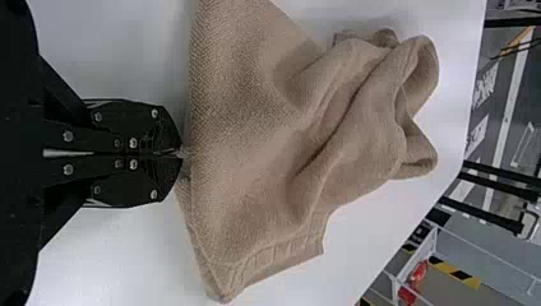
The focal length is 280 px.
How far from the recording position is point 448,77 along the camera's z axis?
1.896 feet

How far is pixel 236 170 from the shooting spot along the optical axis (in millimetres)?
274

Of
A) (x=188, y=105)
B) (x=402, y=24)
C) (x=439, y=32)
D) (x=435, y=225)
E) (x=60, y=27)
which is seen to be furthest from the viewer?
(x=435, y=225)

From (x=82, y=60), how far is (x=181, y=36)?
0.076 m

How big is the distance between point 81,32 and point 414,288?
230.7 centimetres

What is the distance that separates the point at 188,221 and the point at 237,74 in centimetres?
14.6

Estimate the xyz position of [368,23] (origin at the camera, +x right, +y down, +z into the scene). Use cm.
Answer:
(12.5, -17.2, 36.9)

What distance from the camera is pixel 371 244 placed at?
55.1cm

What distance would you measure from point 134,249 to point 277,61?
22.1 cm

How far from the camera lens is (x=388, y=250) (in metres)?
0.618

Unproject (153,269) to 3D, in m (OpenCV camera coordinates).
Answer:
(-0.115, 0.112, 0.262)

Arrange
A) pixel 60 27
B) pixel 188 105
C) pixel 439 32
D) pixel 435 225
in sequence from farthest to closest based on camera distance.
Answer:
pixel 435 225
pixel 439 32
pixel 188 105
pixel 60 27

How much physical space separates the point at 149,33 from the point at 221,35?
5.7 centimetres

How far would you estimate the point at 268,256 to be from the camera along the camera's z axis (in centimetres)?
33.5

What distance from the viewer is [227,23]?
0.236 meters

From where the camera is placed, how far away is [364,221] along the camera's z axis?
0.503m

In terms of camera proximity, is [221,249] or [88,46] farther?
[221,249]

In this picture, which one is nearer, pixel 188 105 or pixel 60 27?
pixel 60 27

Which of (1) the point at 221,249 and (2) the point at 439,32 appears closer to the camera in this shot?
(1) the point at 221,249

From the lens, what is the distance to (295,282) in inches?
16.29

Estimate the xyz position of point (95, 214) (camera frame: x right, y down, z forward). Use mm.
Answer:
(-141, 50, 216)

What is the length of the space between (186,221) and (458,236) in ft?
8.418

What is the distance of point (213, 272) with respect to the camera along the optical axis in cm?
28.6
